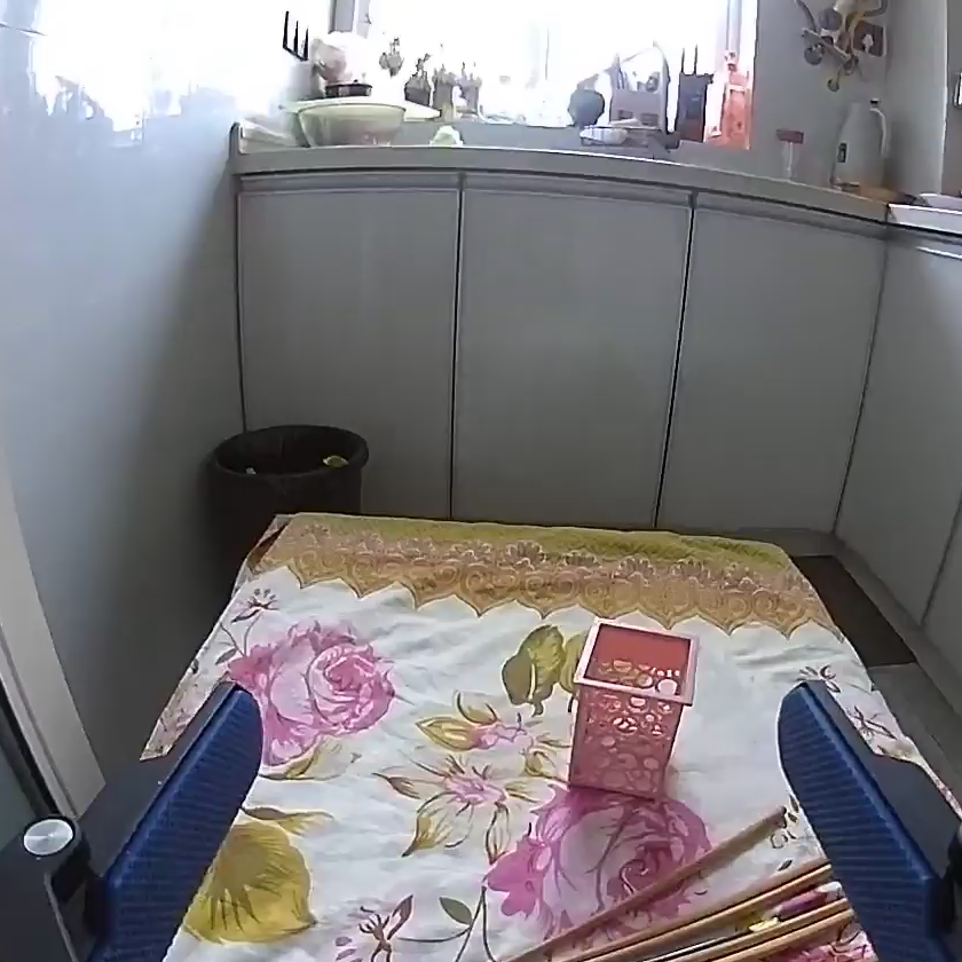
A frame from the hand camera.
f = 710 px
### Would cropping away the right half of this picture keep the pink perforated basket seen at x=629, y=739 in view?
no

### In photo terms, if a rope tied to the pink perforated basket seen at x=629, y=739 is pulled leftwards, does the pink perforated basket seen at x=629, y=739 move toward the centre or away from the centre?
toward the centre

